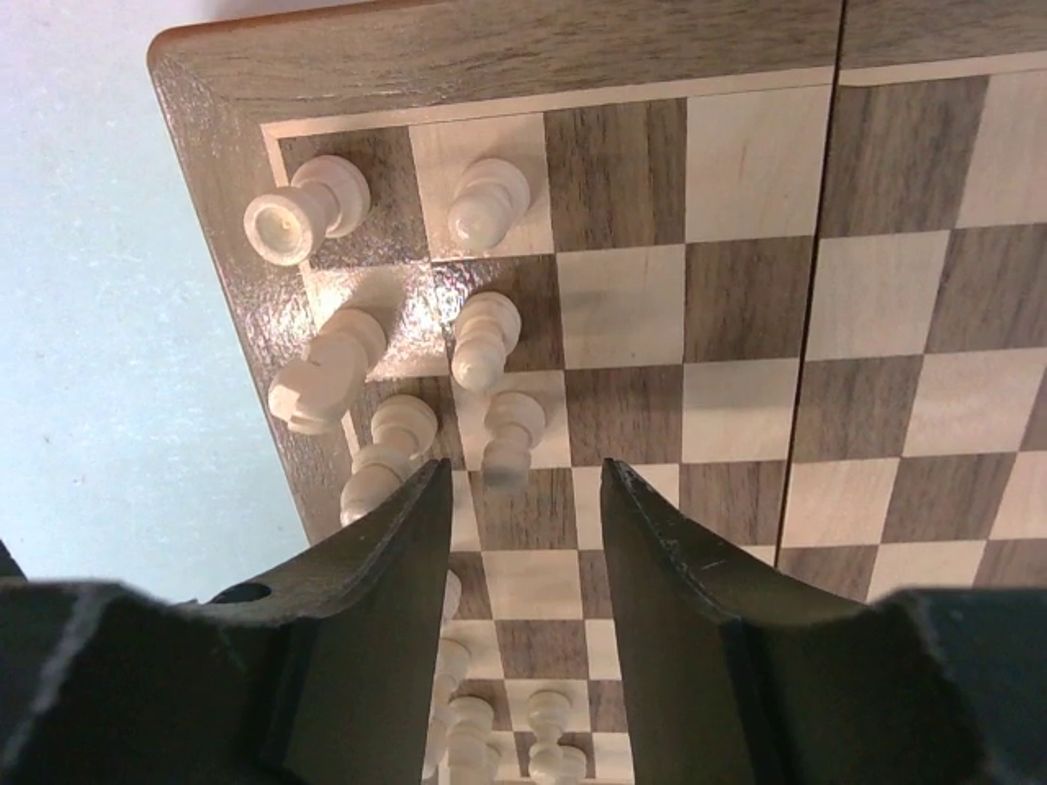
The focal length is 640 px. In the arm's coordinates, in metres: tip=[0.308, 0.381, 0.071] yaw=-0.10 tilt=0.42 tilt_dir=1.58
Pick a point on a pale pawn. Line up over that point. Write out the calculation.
Pale pawn: at (511, 435)
Spot straight below the gripper: (527, 451)
Offset right in the picture ≈ -0.004 m
Offset up in the picture ≈ 0.001 m
Picture right, in the arm's axes = (cos(yaw), sin(yaw)) = (cos(-0.10), sin(-0.10)) = (0.995, -0.100)
Picture up, in the arm's axes = (-sin(yaw), cos(yaw)) = (0.100, 0.995)
Move = offset right * picture right + offset up * picture up = -0.004 * (0.995, -0.100) + 0.001 * (0.100, 0.995) = (-0.004, 0.001) m
New position = tip + move = (0.308, 0.381) + (-0.004, 0.001) = (0.304, 0.382) m
Distance to move = sqrt((-0.004)^2 + 0.001^2) = 0.004 m
Already lined up (within 0.02 m)? 0.004 < 0.02, so yes
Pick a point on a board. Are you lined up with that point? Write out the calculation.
Board: at (215, 98)
Spot straight below the gripper: (527, 451)
Offset right in the picture ≈ -0.068 m
Offset up in the picture ≈ 0.078 m
Picture right, in the arm's axes = (cos(yaw), sin(yaw)) = (cos(-0.10), sin(-0.10)) = (0.995, -0.100)
Picture up, in the arm's axes = (-sin(yaw), cos(yaw)) = (0.100, 0.995)
Move = offset right * picture right + offset up * picture up = -0.068 * (0.995, -0.100) + 0.078 * (0.100, 0.995) = (-0.060, 0.084) m
New position = tip + move = (0.308, 0.381) + (-0.060, 0.084) = (0.248, 0.465) m
Distance to move = sqrt((-0.060)^2 + 0.084^2) = 0.103 m
Lined up (within 0.02 m)? 0.103 >= 0.02, so no
